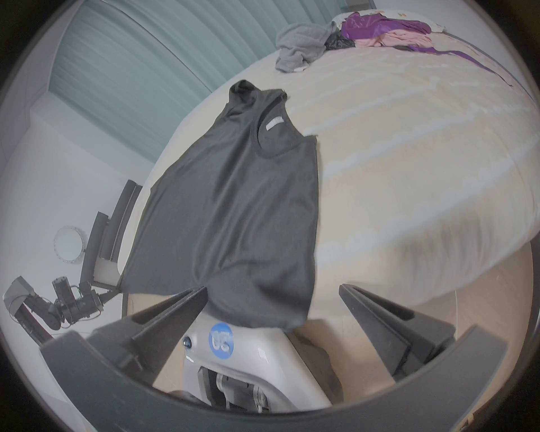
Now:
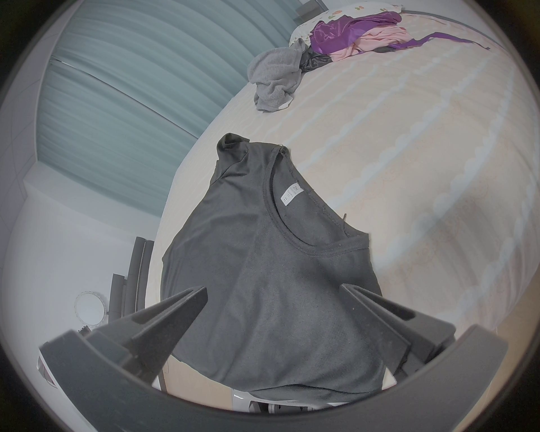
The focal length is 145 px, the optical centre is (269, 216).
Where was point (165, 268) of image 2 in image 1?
[151, 195]
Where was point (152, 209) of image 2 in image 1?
[150, 154]
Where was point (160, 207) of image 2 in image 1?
[158, 151]
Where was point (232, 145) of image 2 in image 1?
[244, 91]
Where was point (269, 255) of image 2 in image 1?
[248, 166]
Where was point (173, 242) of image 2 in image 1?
[166, 173]
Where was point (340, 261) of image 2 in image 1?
[303, 165]
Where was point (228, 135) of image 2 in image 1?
[242, 81]
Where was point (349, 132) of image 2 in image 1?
[341, 90]
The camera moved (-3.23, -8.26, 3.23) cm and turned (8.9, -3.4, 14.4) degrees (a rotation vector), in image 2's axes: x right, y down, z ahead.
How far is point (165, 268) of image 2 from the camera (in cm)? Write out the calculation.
In image 1: (151, 195)
Lens distortion: too large to triangulate
Depth by eye: about 44.2 cm
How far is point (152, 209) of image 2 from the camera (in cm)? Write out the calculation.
In image 1: (150, 154)
Lens distortion: too large to triangulate
Depth by eye: about 203.0 cm
